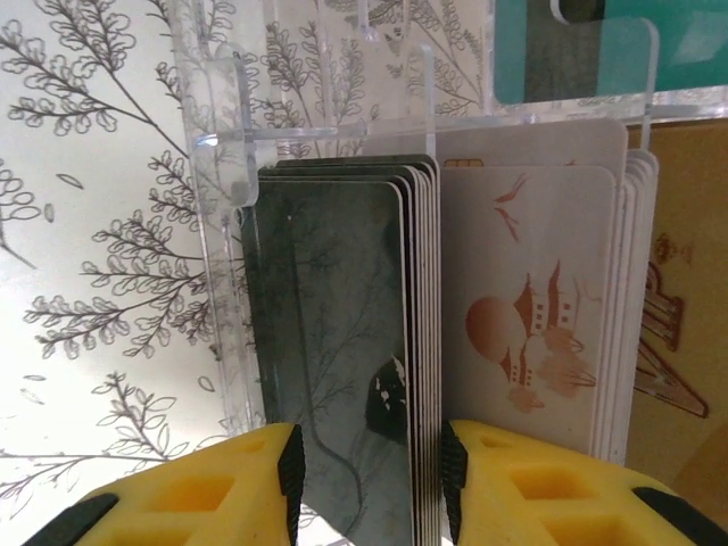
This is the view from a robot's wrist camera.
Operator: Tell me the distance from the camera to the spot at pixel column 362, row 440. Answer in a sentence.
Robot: The z-distance from the camera to the spot at pixel column 362, row 440 is 0.089 meters.
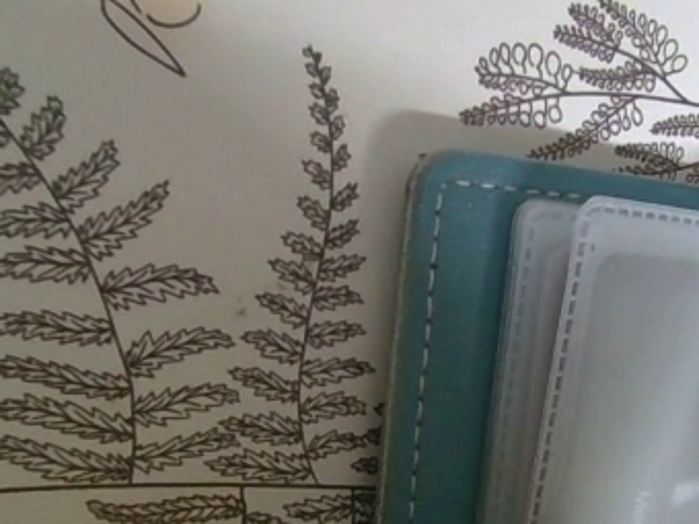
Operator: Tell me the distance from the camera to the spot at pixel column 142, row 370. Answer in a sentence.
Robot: The z-distance from the camera to the spot at pixel column 142, row 370 is 0.084 meters.
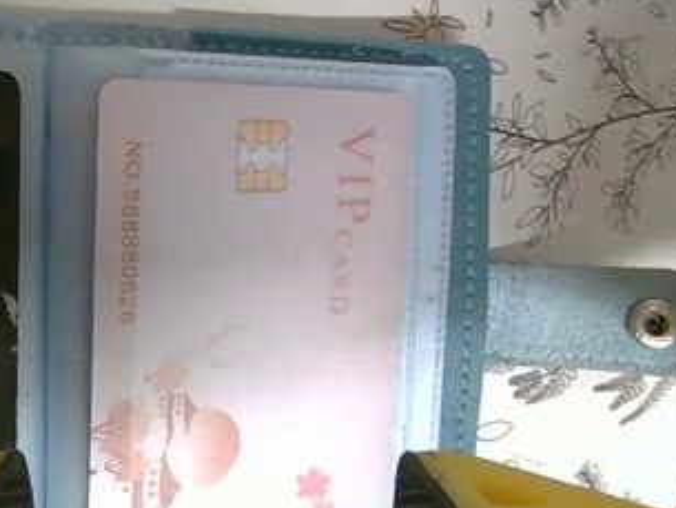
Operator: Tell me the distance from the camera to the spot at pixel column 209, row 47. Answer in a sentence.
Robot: The z-distance from the camera to the spot at pixel column 209, row 47 is 0.131 meters.
